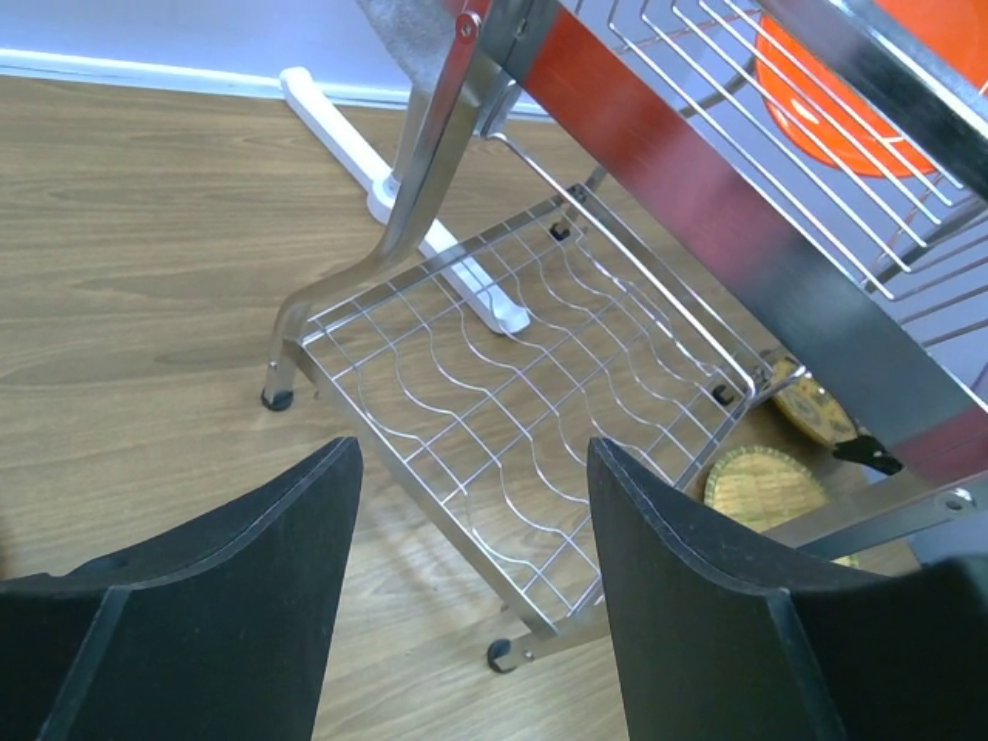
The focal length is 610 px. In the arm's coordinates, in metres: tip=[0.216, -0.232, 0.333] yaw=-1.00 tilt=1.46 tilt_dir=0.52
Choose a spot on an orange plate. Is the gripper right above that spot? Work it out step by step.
Orange plate: at (951, 27)
Where the gripper would land: (305, 652)
Offset right in the picture ~ 0.250 m
Offset up in the picture ~ 0.273 m
Picture right, in the arm's axes = (cos(yaw), sin(yaw)) = (cos(-1.00), sin(-1.00)) = (0.540, -0.841)
Picture up, in the arm's axes = (-sin(yaw), cos(yaw)) = (0.841, 0.540)
Move = offset right * picture right + offset up * picture up = 0.250 * (0.540, -0.841) + 0.273 * (0.841, 0.540) = (0.365, -0.063) m
Goal = tip + move = (0.216, -0.232) + (0.365, -0.063) = (0.581, -0.295) m
Distance to move = sqrt(0.365**2 + (-0.063)**2) = 0.370 m
Lined up (within 0.02 m)? 0.370 >= 0.02, so no
